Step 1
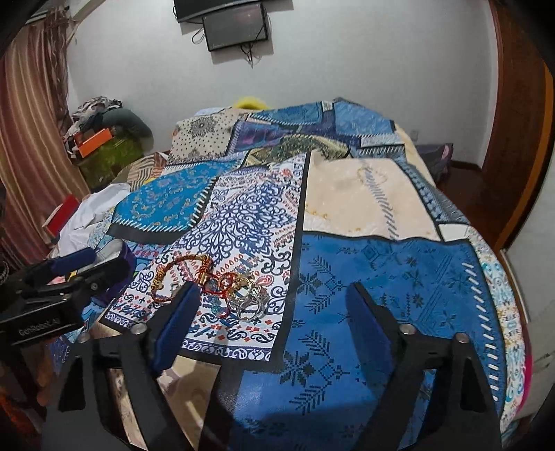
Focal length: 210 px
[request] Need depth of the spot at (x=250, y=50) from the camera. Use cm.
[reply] 102.0
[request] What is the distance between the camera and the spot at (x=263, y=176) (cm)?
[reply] 28.3
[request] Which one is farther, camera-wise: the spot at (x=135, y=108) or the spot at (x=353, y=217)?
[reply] spot at (x=135, y=108)
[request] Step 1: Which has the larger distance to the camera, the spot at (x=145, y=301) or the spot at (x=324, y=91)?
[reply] spot at (x=324, y=91)
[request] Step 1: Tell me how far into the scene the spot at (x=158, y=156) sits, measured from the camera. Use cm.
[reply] 97.5
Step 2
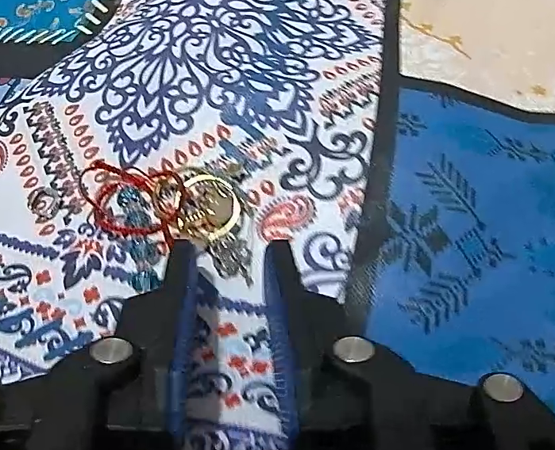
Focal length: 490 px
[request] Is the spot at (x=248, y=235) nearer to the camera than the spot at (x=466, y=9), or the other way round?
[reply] spot at (x=248, y=235)
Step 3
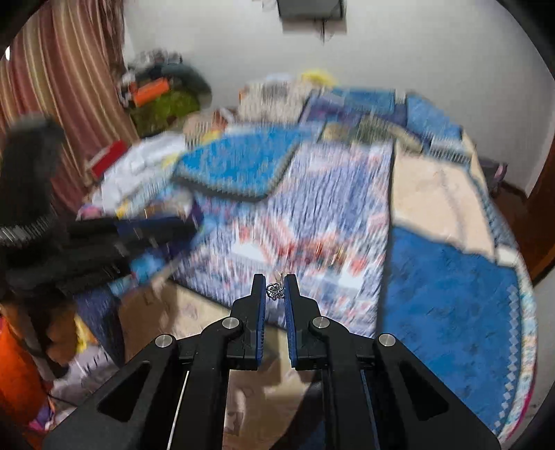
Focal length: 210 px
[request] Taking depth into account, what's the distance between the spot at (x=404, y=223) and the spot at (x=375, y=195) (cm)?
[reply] 4.9
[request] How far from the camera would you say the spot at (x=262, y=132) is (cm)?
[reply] 43.8
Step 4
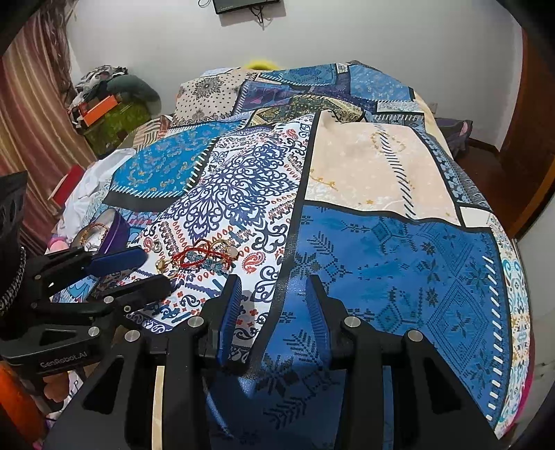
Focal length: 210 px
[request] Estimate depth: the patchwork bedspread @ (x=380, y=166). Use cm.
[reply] 21.0
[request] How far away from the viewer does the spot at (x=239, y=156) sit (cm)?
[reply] 21.8
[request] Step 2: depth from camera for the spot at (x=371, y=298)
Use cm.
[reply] 12.3
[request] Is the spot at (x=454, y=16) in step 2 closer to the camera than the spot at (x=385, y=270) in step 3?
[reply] No.
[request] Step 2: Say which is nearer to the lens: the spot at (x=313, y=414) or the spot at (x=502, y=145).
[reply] spot at (x=313, y=414)
